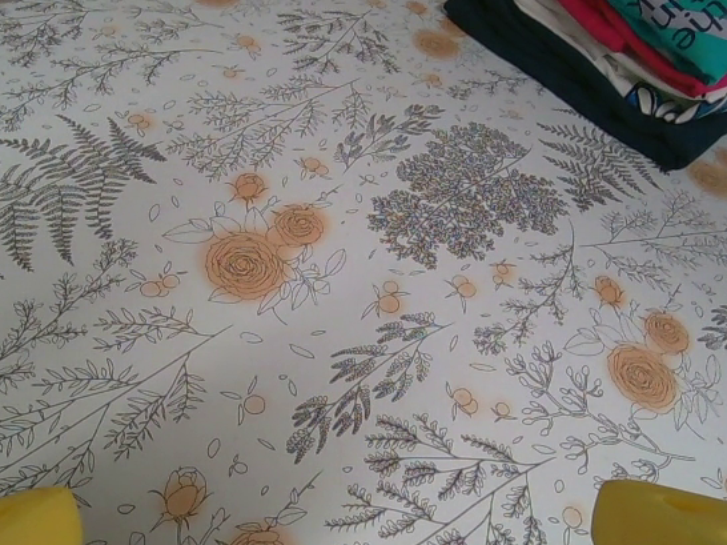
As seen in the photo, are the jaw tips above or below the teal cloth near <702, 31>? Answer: In the photo, the jaw tips are below the teal cloth near <702, 31>.
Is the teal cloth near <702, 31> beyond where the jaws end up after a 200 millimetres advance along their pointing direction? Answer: yes
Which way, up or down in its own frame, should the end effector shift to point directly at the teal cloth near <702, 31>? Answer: It's up in the gripper's frame.
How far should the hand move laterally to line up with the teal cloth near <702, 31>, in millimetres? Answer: Around 247 millimetres right.
